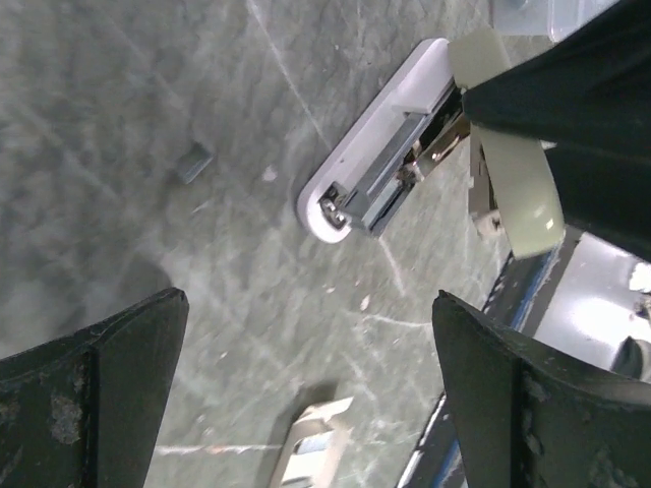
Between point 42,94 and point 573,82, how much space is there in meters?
0.144

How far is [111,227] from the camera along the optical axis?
5.32 inches

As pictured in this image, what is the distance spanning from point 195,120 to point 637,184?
0.145 meters

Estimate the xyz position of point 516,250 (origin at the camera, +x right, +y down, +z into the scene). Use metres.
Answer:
(0.057, 0.002, 0.131)

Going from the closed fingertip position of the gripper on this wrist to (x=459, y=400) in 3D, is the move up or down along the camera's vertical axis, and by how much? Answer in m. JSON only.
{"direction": "down", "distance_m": 0.023}

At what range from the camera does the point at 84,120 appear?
0.399 feet

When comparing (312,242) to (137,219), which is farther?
(312,242)

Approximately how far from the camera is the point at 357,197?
0.177 m

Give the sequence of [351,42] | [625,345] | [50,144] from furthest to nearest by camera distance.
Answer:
[625,345] → [351,42] → [50,144]

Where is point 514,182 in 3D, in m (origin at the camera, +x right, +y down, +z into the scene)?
(0.055, -0.018, 0.128)

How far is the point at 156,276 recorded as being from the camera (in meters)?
0.150

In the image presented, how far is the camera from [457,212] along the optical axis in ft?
0.861

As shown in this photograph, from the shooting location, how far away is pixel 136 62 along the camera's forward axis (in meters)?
0.126

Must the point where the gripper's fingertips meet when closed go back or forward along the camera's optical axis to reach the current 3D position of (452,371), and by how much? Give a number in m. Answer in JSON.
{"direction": "back", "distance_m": 0.026}

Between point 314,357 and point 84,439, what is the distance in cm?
13.9

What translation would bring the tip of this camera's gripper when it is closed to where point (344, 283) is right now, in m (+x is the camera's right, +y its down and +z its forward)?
(0.015, 0.001, 0.066)

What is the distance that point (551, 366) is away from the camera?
0.270 feet

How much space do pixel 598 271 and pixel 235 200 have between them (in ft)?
1.565

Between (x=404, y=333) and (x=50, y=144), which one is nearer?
(x=50, y=144)

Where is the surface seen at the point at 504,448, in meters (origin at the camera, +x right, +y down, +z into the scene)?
(0.036, 0.041, 0.088)

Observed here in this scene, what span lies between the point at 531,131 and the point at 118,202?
12.5cm

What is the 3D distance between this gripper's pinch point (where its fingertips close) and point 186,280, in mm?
45

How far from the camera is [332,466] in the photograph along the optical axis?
241 mm

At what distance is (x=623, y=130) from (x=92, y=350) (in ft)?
0.431

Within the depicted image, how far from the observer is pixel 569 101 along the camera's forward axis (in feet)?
0.394

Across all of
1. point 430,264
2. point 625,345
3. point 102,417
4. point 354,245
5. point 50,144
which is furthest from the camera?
point 625,345

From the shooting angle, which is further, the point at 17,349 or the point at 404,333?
the point at 404,333
